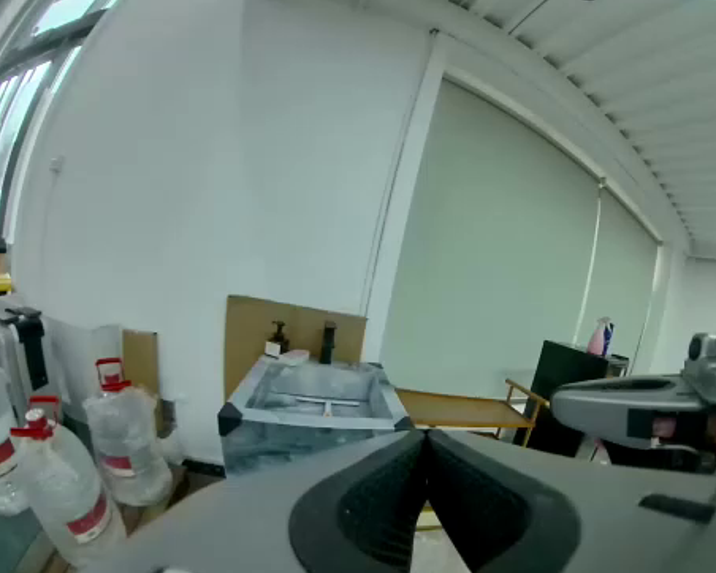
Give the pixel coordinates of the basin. (251, 415)
